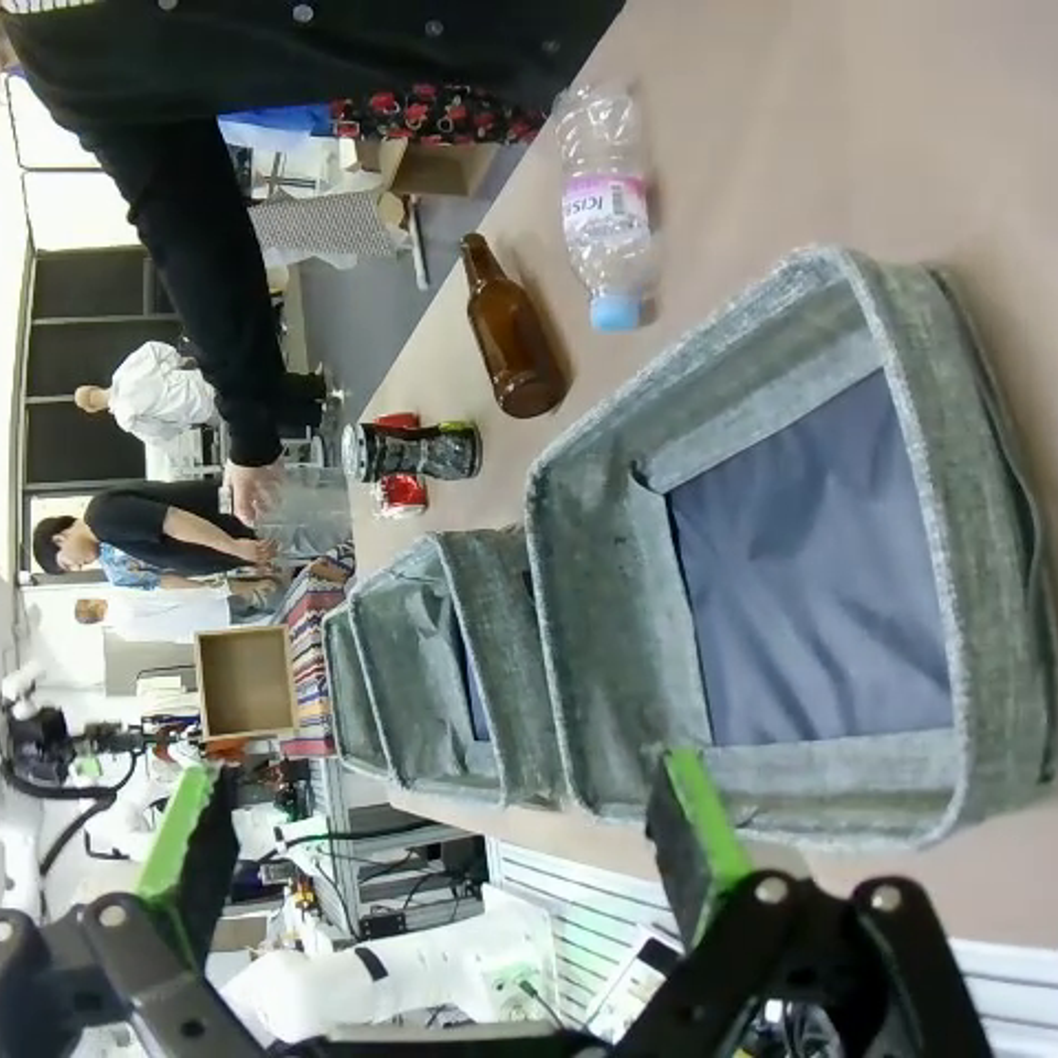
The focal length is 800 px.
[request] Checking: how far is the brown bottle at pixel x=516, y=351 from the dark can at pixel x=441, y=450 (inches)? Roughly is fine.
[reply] 7 inches
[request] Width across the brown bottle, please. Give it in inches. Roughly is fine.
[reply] 2 inches
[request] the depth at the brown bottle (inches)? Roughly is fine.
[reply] 24 inches
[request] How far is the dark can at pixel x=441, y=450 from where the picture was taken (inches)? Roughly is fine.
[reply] 30 inches
